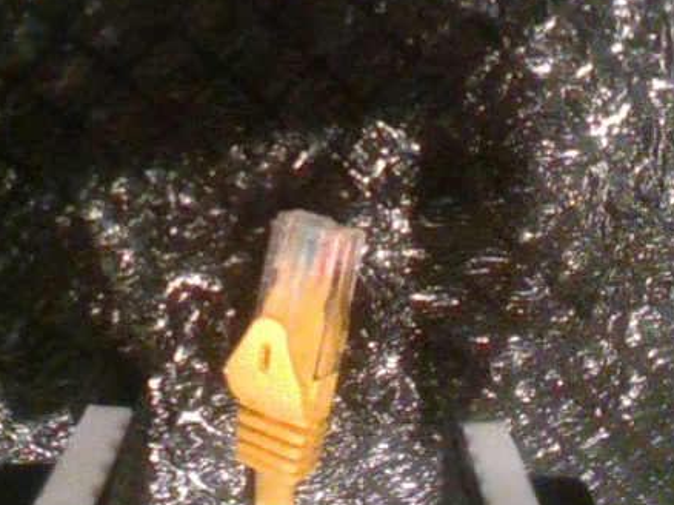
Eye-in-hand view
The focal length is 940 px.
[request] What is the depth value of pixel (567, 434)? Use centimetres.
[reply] Roughly 16.8 cm.
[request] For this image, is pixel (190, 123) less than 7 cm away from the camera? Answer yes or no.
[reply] no
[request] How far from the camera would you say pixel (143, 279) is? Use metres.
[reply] The depth is 0.137 m.
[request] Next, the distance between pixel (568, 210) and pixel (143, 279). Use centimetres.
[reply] Best guess: 6.5 cm.
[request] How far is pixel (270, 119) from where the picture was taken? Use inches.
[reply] About 5.1 in from the camera.
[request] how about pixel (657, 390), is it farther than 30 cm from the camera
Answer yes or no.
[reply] no
